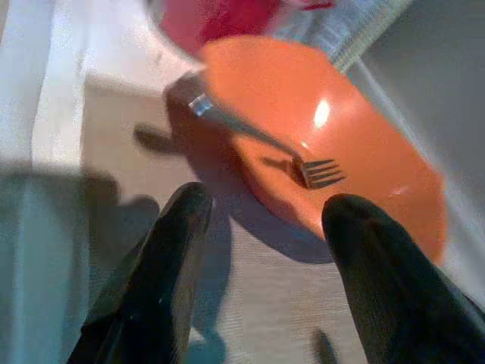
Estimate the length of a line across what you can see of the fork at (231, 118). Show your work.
Physical span ≈ 14.4 cm
Edge pixels: (176, 83), (335, 183)
Apparent span = √((335 - 176)² + (183 - 83)²) = 188 px
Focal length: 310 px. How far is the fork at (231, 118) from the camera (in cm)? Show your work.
Distance from the camera = focal length × physical span / apparent span = 310 × 14.4 / 188 = 23.7 cm
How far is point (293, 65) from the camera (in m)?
0.235
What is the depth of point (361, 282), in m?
0.080
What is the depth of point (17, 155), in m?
0.139
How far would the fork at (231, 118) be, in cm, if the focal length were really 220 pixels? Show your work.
Distance from the camera = focal length × physical span / apparent span = 220 × 14.4 / 188 = 16.9 cm
